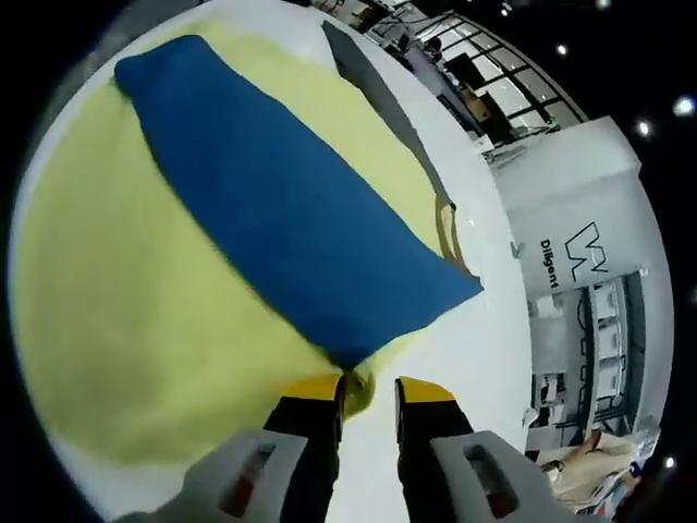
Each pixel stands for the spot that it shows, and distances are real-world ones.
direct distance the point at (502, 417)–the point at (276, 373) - 50.3 cm
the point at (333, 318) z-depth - 13.4 cm
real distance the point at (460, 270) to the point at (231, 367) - 25.8 cm
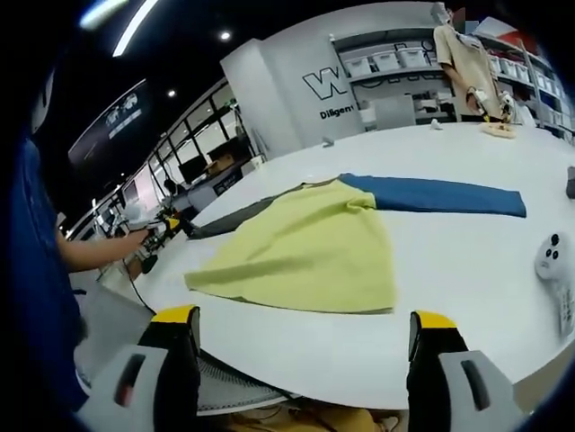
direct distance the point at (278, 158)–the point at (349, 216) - 104.4 cm
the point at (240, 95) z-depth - 232.4 cm
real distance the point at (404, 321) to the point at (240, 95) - 317.7 cm
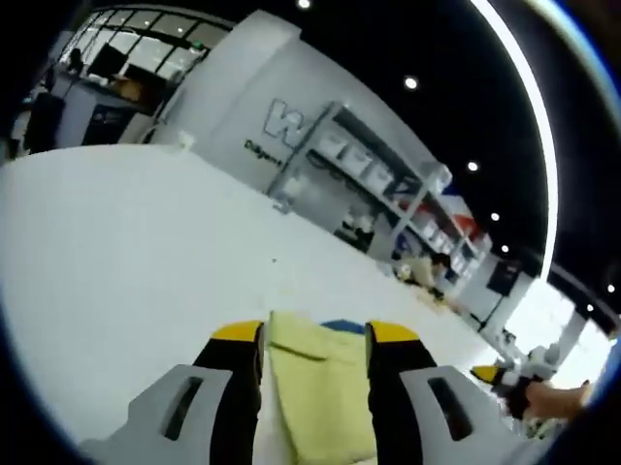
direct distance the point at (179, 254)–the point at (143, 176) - 23.9 cm
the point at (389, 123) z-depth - 257.8 cm
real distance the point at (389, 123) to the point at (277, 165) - 173.1 cm
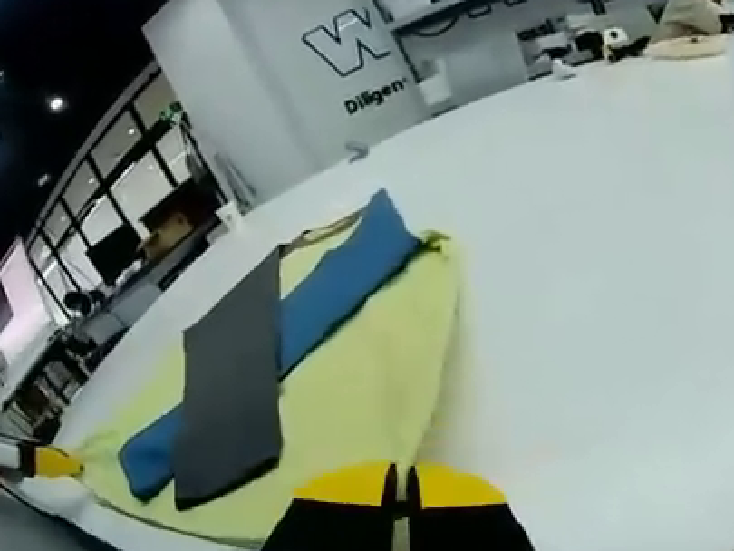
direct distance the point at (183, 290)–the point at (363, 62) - 237.8 cm
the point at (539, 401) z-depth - 14.3 cm
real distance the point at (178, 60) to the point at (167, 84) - 90.1 cm
